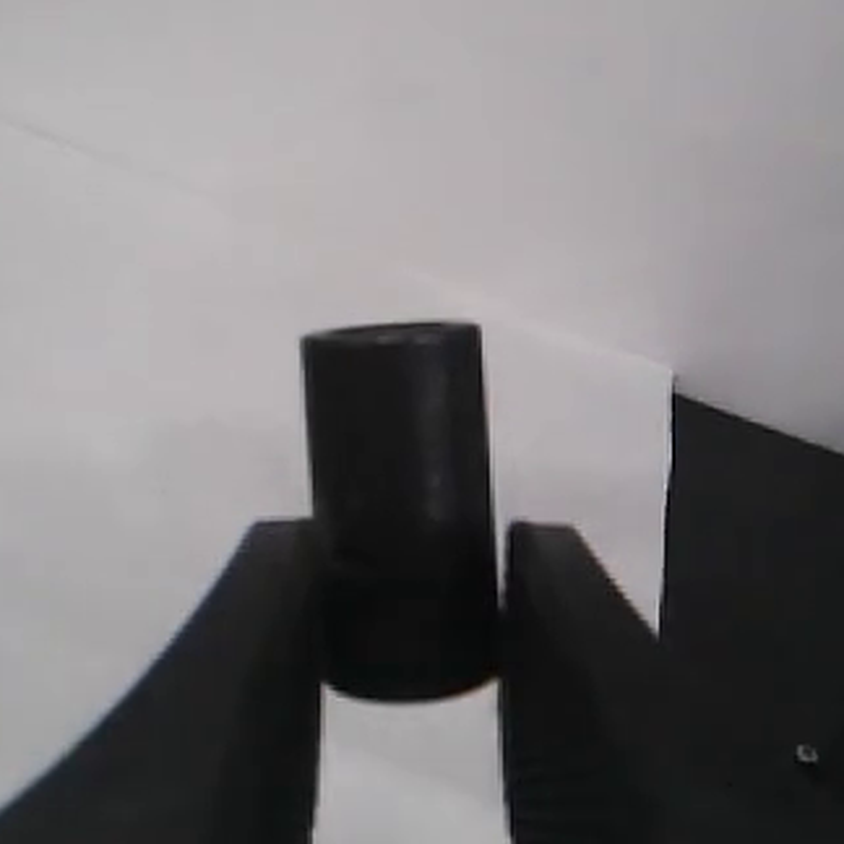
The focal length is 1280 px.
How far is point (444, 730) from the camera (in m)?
0.466
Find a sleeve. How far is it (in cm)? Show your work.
Pixel: (394, 436)
Edge pixels: (389, 327), (419, 701)
Size in pixels = sqrt((419 - 389)^2 + (701 - 327)^2) = 375 px
Physical size: about 3.3 cm
Depth = focal length * physical size / size in pixels = 1280 * 3.3 / 375 = 11.3 cm
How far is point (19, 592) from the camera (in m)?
0.460
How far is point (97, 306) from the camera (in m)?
0.612
